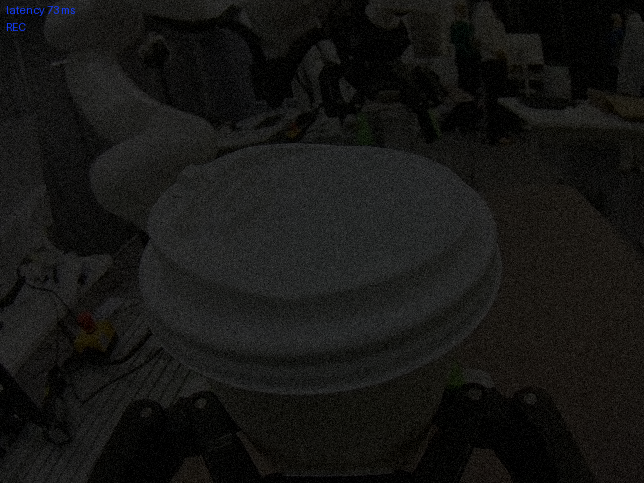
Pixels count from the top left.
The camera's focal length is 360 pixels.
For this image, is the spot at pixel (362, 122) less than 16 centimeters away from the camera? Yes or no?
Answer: no
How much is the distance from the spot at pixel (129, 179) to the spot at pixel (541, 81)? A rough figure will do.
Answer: It comes to 503 centimeters.
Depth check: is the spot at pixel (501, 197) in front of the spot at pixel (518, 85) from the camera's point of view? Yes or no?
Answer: yes
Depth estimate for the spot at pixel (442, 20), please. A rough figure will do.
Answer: Roughly 465 centimeters from the viewpoint.
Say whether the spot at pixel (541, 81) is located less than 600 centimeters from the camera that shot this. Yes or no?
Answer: yes
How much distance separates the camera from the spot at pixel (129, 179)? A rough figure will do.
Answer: Roughly 50 centimeters.
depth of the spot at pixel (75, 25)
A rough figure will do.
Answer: About 44 centimeters from the camera.
